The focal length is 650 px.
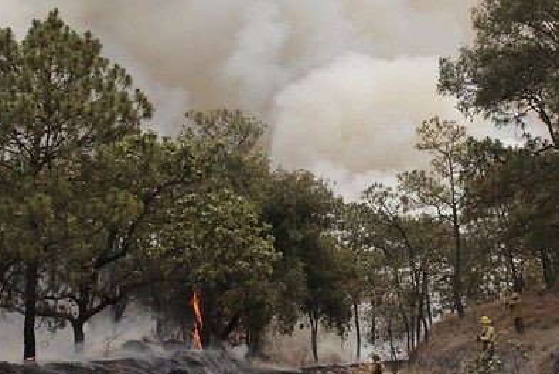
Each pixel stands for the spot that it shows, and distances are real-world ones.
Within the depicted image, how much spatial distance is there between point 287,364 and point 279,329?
1604 cm

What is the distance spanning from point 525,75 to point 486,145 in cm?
397

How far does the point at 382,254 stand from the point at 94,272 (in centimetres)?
4074

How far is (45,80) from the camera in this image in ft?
68.4

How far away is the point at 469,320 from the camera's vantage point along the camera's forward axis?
1617 inches

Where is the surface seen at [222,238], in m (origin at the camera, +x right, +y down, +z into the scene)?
(-1.93, 1.73, 22.72)

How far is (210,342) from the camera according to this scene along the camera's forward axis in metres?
45.1

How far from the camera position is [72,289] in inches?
860

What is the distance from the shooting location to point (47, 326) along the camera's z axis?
27631 millimetres

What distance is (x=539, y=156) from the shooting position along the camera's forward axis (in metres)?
27.4

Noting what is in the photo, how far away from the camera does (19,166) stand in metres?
21.5

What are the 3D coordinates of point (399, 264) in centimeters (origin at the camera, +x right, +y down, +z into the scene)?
(1028, 647, 5630)

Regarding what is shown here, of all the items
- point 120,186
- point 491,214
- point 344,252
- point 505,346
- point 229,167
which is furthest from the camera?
point 344,252

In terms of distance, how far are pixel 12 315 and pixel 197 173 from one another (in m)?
10.1

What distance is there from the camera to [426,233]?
54.4 meters

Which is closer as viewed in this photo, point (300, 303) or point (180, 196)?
point (180, 196)

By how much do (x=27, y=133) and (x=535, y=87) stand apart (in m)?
20.9

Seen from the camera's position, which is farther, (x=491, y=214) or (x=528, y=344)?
(x=491, y=214)

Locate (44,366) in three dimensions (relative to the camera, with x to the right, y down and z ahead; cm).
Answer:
(-559, 422, 1620)

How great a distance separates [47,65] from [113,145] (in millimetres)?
3370

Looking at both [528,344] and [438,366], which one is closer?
[528,344]

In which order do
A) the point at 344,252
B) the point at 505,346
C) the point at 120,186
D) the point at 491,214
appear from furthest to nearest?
the point at 344,252
the point at 491,214
the point at 505,346
the point at 120,186

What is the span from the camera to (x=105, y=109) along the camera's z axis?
2120 cm
